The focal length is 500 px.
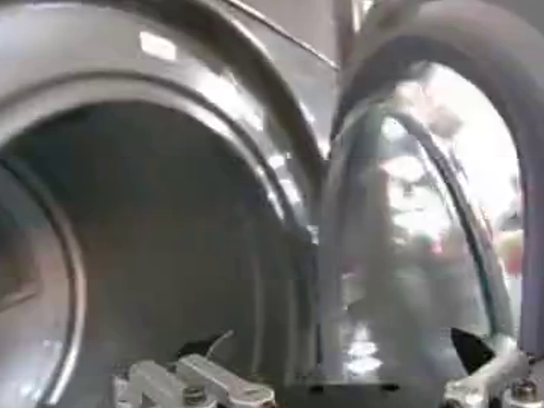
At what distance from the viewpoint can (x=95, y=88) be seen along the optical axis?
38.3 cm

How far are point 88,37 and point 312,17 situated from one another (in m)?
0.34

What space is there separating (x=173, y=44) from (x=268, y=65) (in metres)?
0.12

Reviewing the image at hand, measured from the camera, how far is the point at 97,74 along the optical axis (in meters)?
0.38

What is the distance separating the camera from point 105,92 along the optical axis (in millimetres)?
391

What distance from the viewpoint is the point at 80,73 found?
1.213 feet

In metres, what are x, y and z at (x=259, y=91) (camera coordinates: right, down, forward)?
(-0.012, -0.117, 0.533)

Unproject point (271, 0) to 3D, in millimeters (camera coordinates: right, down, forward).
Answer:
(1, -221, 555)

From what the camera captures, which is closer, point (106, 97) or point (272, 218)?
point (106, 97)

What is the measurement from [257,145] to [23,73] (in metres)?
0.25

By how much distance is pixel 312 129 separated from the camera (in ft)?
1.93

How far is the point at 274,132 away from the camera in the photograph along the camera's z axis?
1.809 ft

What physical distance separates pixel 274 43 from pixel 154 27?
16.6cm

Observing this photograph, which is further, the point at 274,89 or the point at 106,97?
the point at 274,89

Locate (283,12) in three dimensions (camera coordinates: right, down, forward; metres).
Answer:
(0.014, -0.216, 0.577)

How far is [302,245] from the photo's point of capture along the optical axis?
1.889 feet

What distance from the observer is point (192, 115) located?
474 mm

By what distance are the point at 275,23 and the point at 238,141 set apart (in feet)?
0.47

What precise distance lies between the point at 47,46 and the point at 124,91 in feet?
0.23

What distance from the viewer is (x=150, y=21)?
0.42 metres
